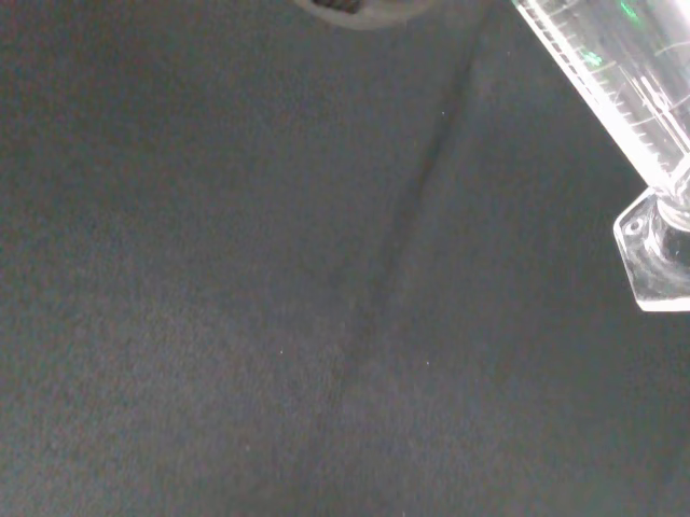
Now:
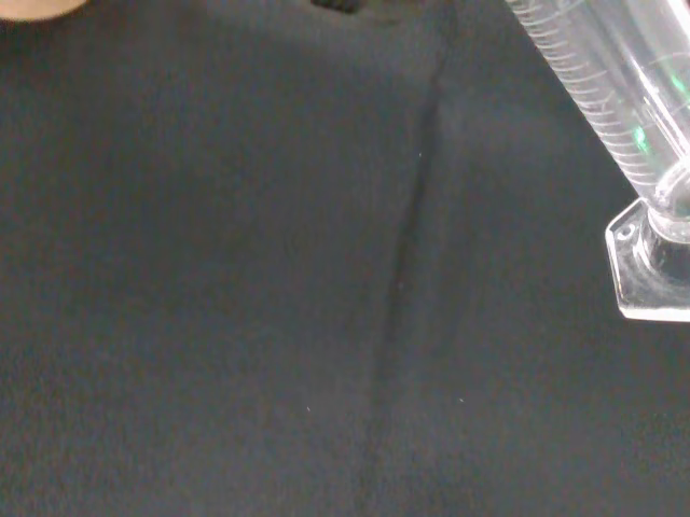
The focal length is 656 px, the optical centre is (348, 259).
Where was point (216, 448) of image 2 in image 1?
[185, 377]
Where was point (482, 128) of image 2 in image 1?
[510, 95]
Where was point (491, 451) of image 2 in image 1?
[444, 413]
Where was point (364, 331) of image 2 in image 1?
[351, 284]
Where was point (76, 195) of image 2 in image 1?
[74, 91]
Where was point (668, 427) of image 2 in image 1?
[605, 411]
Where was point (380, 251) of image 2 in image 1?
[382, 206]
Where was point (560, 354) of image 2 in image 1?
[527, 333]
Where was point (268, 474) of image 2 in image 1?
[232, 408]
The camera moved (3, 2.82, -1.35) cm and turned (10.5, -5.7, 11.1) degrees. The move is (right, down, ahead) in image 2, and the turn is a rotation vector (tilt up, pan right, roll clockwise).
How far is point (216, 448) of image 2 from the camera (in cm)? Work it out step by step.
Match in image 1: (185, 377)
Lens distortion: small
Corrected for the turn = (185, 377) rotated by (-10.5, 5.7, -11.1) degrees = (284, 527)
Shift in y = 527 - 448 = 79 px
Pixels from centre = 527 - 259 = 268 px
Depth = (focal length · move down - pixels from centre · move ahead) / shift = (656 · 2.82 - 268 · (-1.35)) / 79 = (1849.92 - (-361.8)) / 79 = 2211.72 / 79 = 28.0 cm
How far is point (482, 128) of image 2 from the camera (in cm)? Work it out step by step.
Match in image 1: (510, 95)
Lens distortion: small
Corrected for the turn = (510, 95) rotated by (-10.5, 5.7, -11.1) degrees = (551, 181)
Shift in x = 551 - 482 = 69 px
Pixels from centre = 551 - 348 = 203 px
Depth = (focal length · move right - pixels from centre · move ahead) / shift = (656 · 3 - 203 · (-1.35)) / 69 = (1968 - (-274.05)) / 69 = 2242.05 / 69 = 32.5 cm
